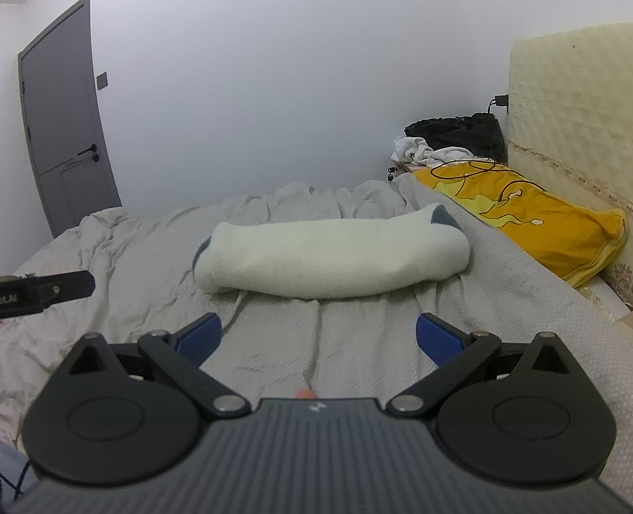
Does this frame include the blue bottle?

No

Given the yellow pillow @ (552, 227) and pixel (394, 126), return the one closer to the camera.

The yellow pillow @ (552, 227)

